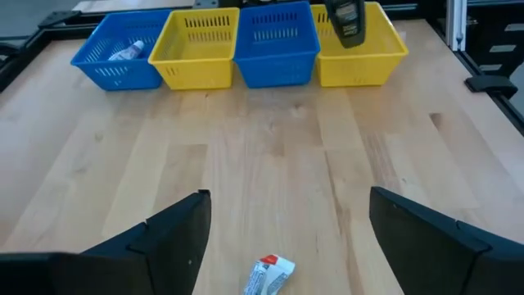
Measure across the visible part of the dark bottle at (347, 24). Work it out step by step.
Actual span ≈ 4.0 cm
Opposite edges: (332, 24), (364, 24)
Apparent span = 364 - 332 = 32 px
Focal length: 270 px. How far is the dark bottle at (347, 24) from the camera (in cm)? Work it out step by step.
Distance from the camera = focal length × actual span / apparent span = 270 × 4.0 / 32 = 33.8 cm
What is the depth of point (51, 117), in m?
0.37
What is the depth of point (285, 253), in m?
0.24
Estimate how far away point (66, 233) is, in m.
0.26
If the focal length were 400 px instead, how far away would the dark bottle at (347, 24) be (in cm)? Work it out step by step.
Distance from the camera = focal length × actual span / apparent span = 400 × 4.0 / 32 = 50.0 cm
